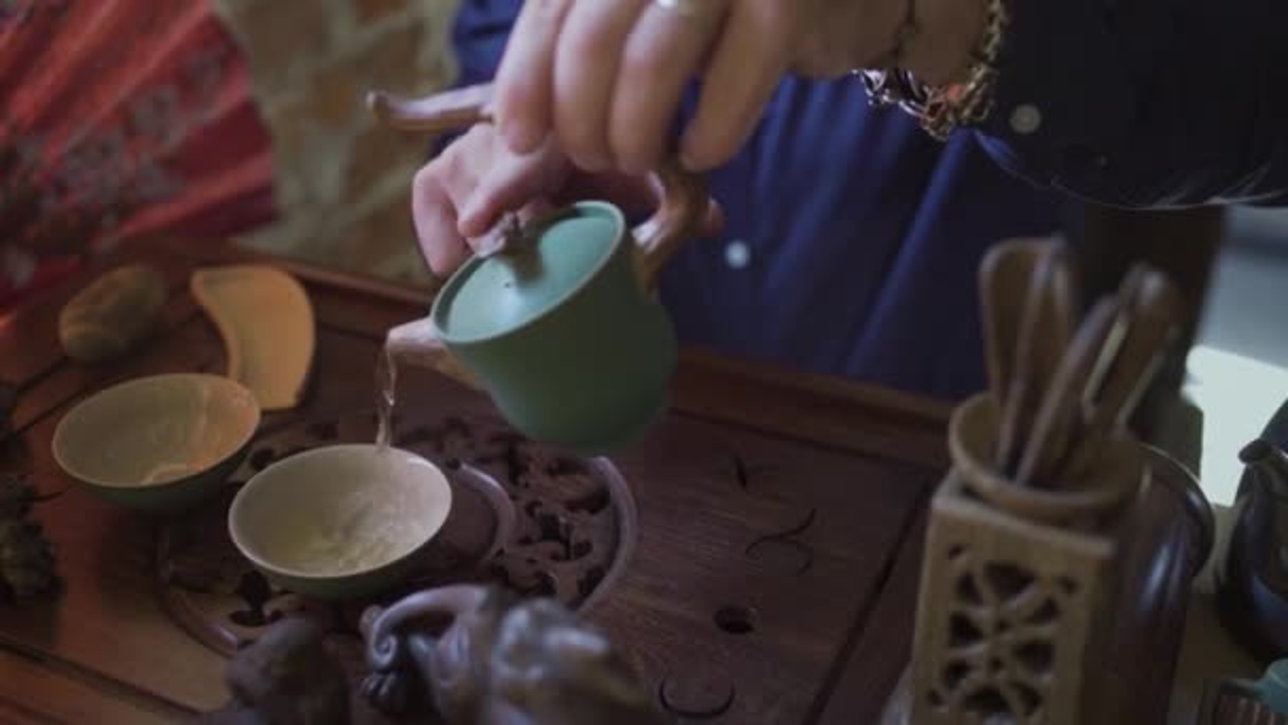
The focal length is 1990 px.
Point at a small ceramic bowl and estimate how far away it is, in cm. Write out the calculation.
Pixel: (340, 518)
Edges: (231, 535), (450, 501)
Span in the image = √((450 - 231)² + (535 - 501)²) = 222 px
Actual span ≈ 7.3 cm
Distance from the camera = focal length × actual span / span in the image = 1990 × 7.3 / 222 = 65.4 cm
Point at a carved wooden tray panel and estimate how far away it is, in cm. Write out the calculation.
Pixel: (481, 531)
Edges: (159, 569), (630, 497)
Span in the image = √((630 - 159)² + (569 - 497)²) = 476 px
Actual span ≈ 15.8 cm
Distance from the camera = focal length × actual span / span in the image = 1990 × 15.8 / 476 = 66.1 cm
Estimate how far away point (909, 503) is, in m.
0.665
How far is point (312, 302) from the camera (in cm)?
79.3
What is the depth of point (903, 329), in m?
0.857
